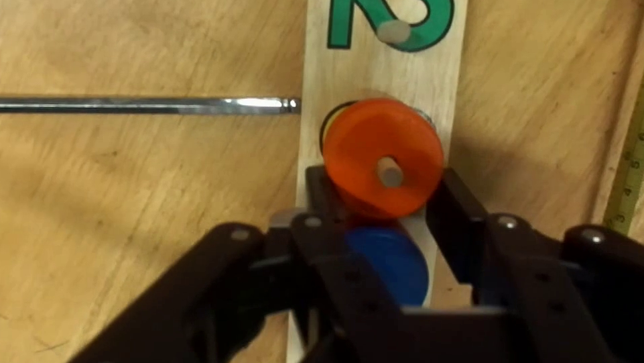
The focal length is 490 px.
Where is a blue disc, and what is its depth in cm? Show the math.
Position in the image: (395, 266)
Edge pixels: (365, 226), (426, 296)
Span in the image = sqrt((426 - 365)^2 + (296 - 226)^2) = 93 px
True span: about 2.9 cm
Depth = focal length * true span / span in the image = 490 * 2.9 / 93 = 15.3 cm
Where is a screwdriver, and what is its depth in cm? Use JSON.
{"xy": [96, 105], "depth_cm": 17.6}
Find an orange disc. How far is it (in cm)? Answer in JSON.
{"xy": [361, 138], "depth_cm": 15.1}
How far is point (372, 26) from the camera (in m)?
0.165
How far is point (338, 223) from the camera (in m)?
0.146
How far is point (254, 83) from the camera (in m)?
0.180
